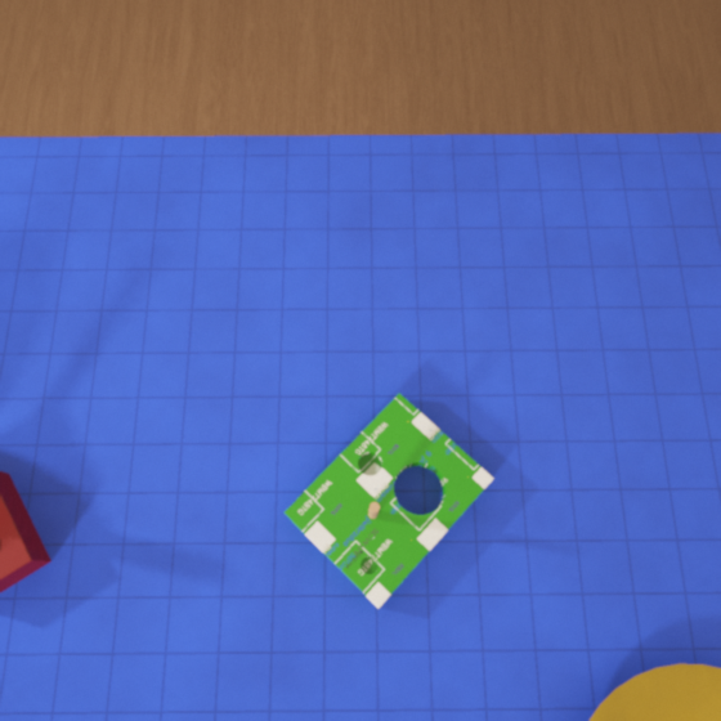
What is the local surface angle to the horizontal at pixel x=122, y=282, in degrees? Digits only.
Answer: 0
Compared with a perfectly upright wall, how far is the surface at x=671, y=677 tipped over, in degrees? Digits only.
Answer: 76
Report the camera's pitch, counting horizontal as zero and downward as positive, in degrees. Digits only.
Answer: 72
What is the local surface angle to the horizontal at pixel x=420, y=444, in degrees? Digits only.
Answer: 0
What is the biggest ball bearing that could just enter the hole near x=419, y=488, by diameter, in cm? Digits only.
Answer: 3
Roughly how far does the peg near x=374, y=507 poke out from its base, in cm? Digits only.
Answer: 4
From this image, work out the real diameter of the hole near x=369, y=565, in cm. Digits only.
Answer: 1
